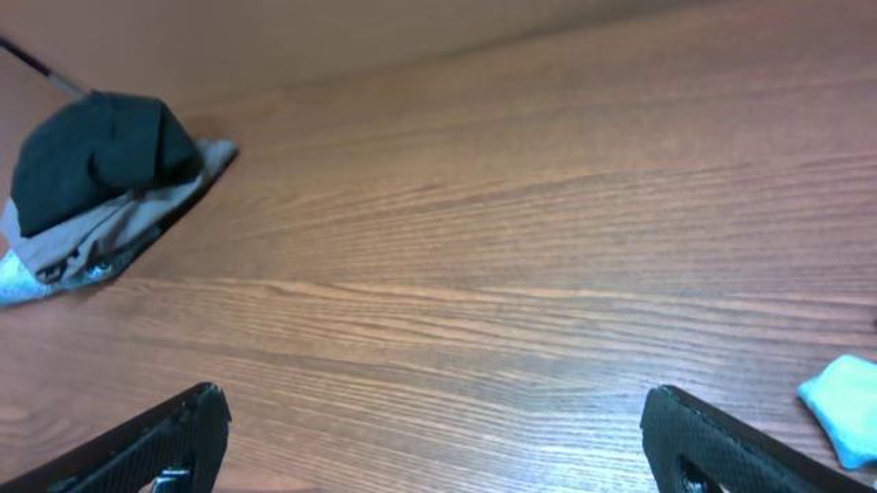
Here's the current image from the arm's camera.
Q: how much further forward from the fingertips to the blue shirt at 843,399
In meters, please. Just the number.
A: 0.098
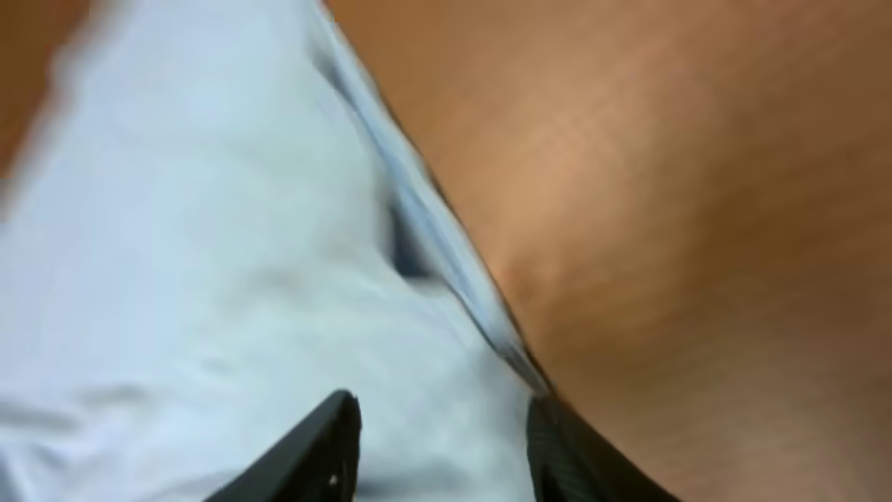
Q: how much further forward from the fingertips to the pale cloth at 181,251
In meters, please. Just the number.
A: 0.132
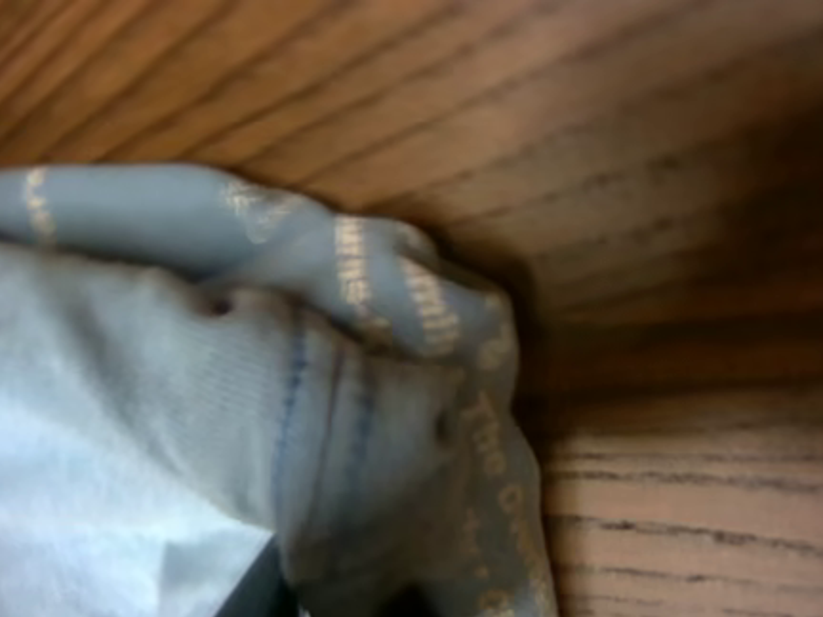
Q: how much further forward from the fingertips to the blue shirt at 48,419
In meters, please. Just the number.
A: 0.023
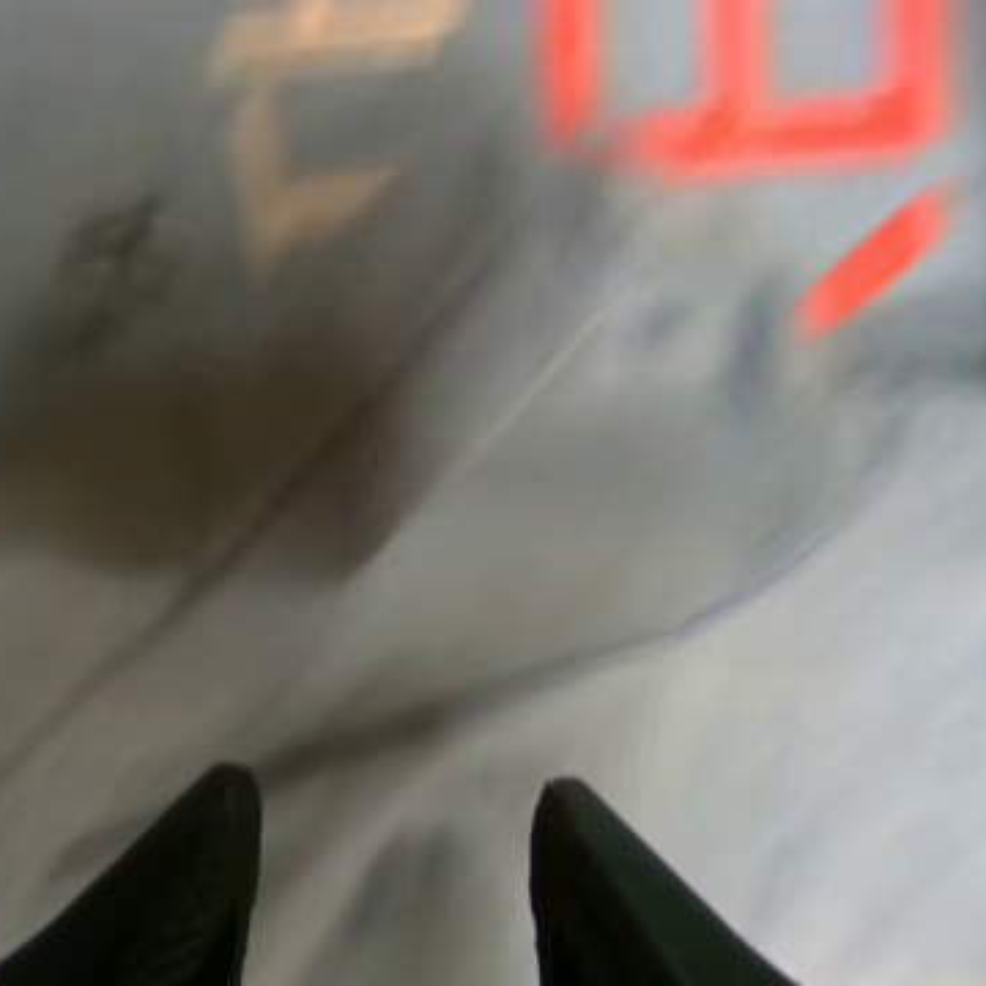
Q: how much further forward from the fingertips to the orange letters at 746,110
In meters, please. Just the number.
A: 0.068
